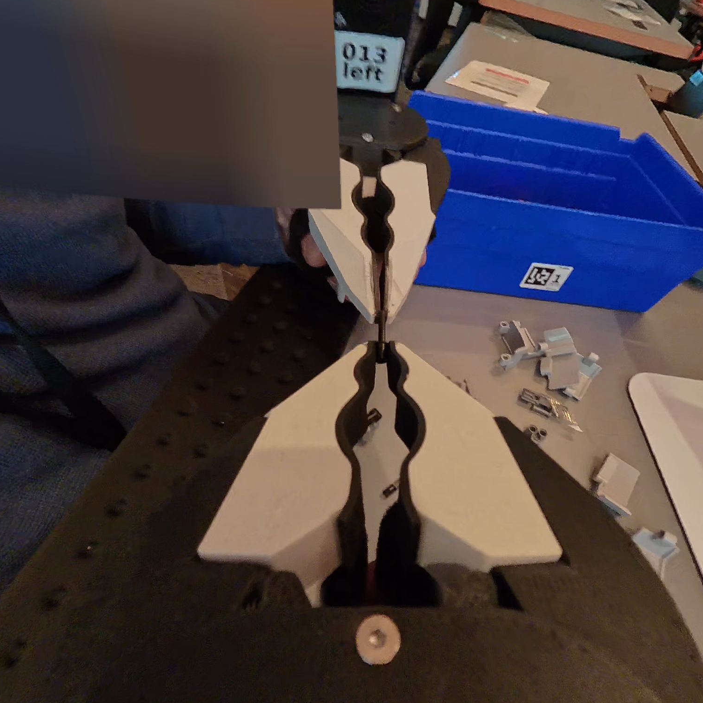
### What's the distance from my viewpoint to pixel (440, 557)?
about 0.066 m

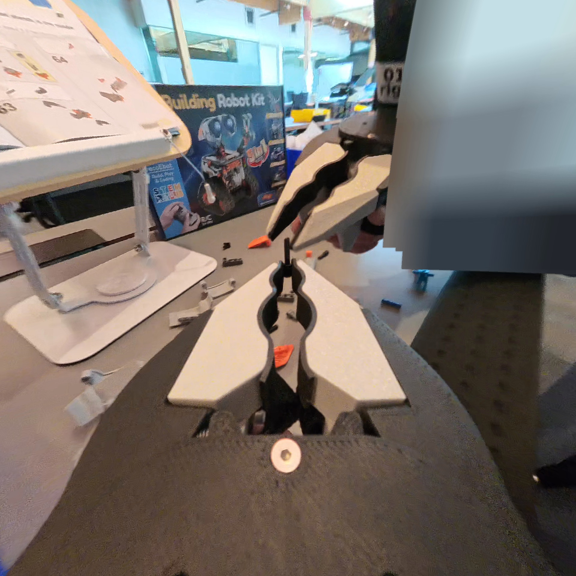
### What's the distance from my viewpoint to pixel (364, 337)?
about 0.082 m

